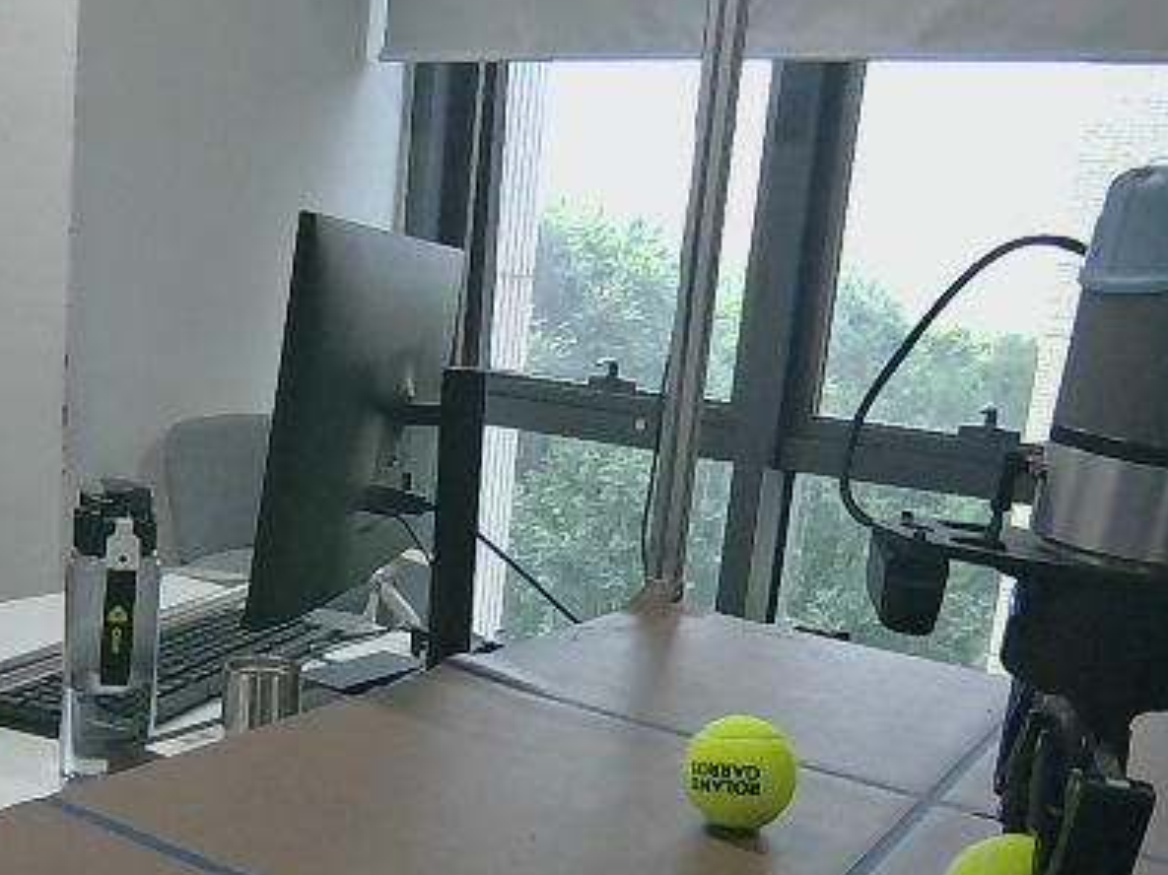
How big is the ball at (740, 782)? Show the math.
True size ≈ 6.6 cm
Opposite edges: (740, 716), (740, 829)
Apparent size = 829 − 716 = 113 px
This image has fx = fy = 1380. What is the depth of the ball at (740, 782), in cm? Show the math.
Distance = focal length × true size ÷ apparent size = 1380 × 6.6 ÷ 113 = 80.6 cm
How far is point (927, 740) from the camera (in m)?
1.049
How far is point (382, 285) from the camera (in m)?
1.160
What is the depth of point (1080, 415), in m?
0.515
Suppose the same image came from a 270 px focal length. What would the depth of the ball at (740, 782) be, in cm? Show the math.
Distance = focal length × true size ÷ apparent size = 270 × 6.6 ÷ 113 = 15.8 cm
